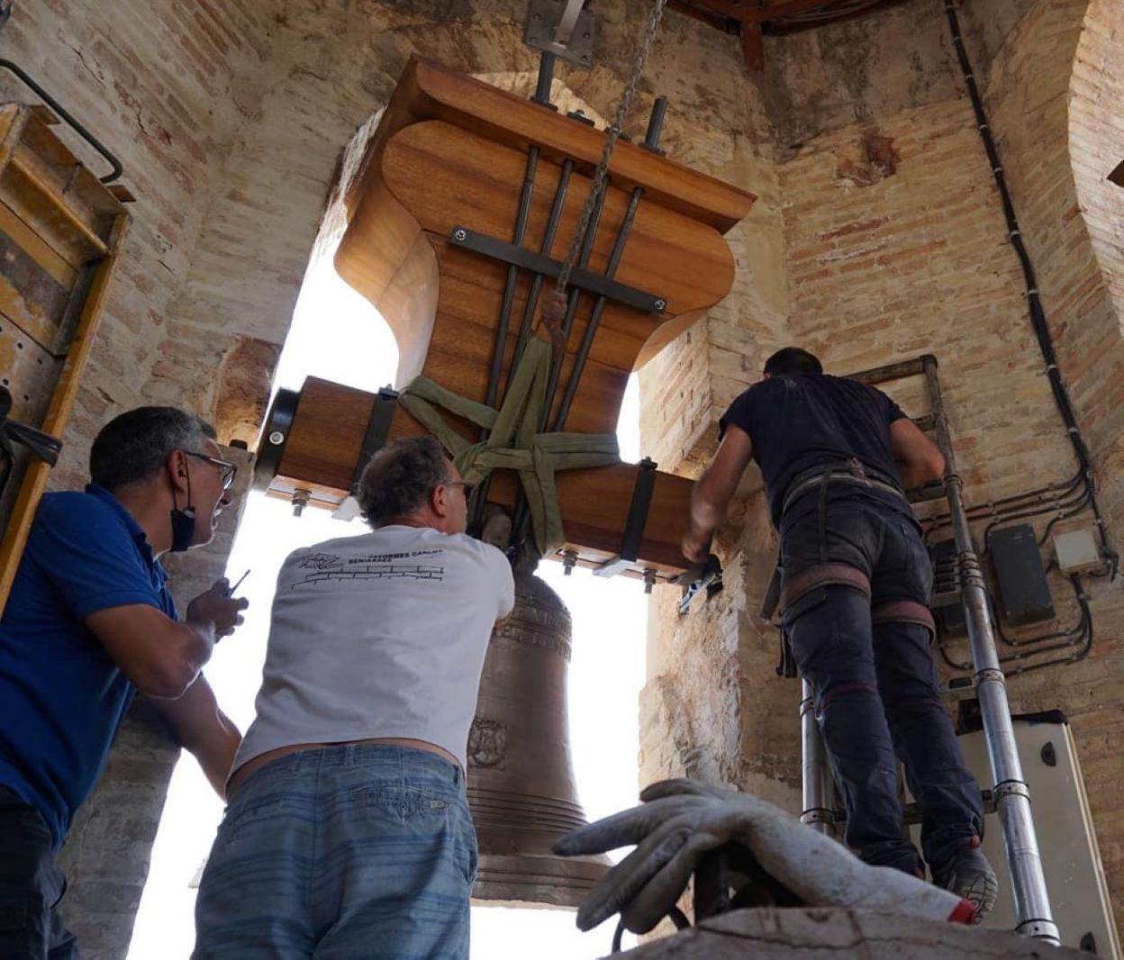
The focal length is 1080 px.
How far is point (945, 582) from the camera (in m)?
3.553
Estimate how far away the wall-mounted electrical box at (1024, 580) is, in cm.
357.4
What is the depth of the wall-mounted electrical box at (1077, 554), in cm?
353.5
